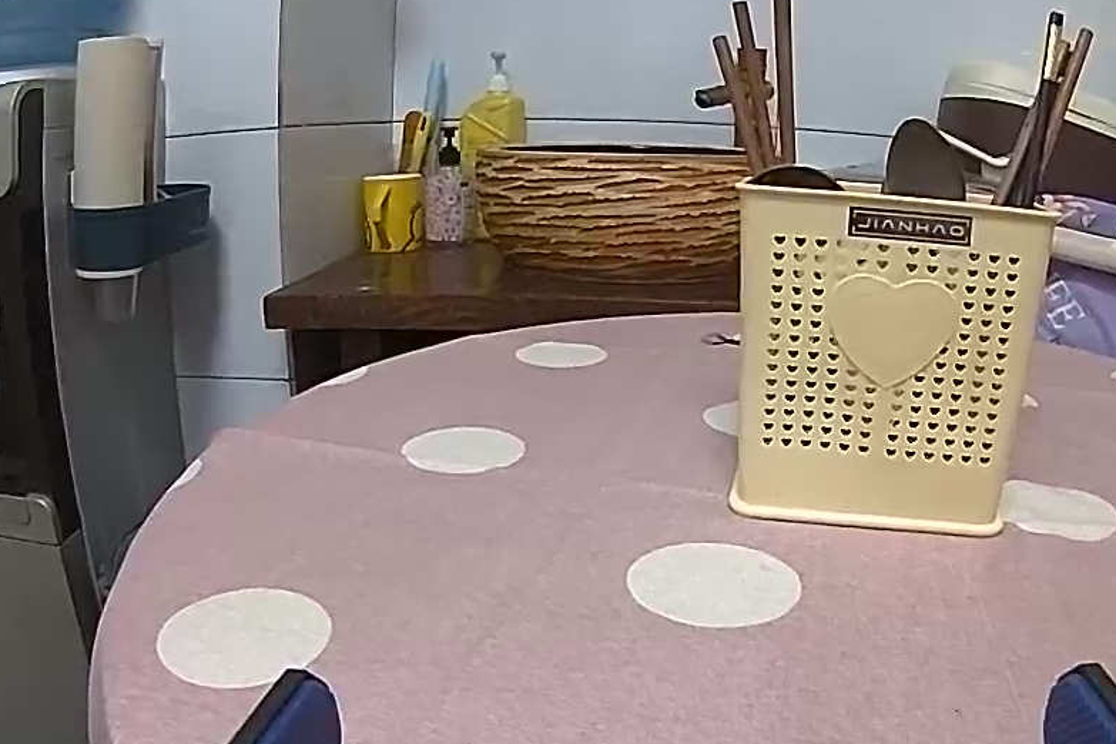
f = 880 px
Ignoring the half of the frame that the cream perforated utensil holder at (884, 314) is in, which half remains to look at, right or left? Left
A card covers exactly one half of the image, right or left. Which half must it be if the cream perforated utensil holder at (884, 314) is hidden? Right
